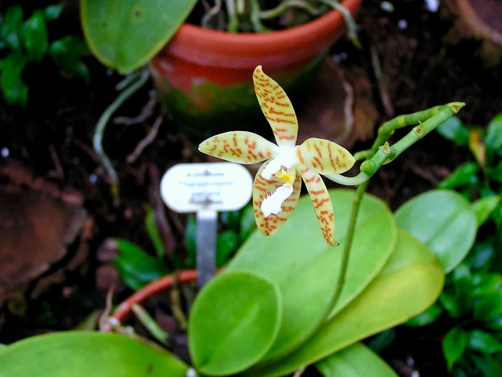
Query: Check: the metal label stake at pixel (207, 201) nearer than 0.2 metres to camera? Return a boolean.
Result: false
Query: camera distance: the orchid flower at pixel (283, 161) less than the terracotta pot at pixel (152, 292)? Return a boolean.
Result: true
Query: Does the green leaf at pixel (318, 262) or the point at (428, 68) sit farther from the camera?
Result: the point at (428, 68)
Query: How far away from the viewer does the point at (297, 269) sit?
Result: 0.411 metres
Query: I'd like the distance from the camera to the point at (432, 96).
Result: 0.640 metres
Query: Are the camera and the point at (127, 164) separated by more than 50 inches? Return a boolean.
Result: false
